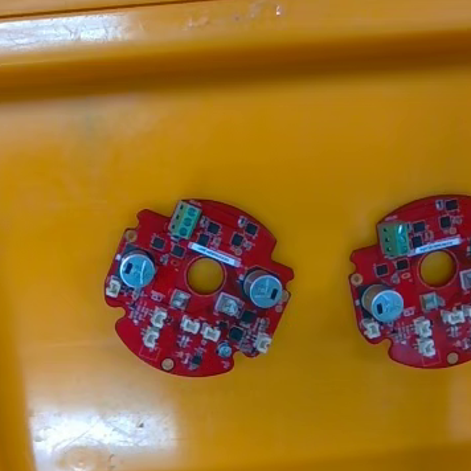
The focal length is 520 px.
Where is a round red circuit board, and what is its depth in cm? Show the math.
Pixel: (162, 318)
Opposite edges: (164, 371), (230, 206)
Span in the image = √((230 − 164)² + (371 − 206)²) = 178 px
Actual span ≈ 9.4 cm
Distance from the camera = focal length × actual span / span in the image = 520 × 9.4 / 178 = 27.5 cm
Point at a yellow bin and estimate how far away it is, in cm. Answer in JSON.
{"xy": [29, 68], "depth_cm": 18.4}
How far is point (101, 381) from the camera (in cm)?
29.1
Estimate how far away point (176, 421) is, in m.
0.30
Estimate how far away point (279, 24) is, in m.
0.17
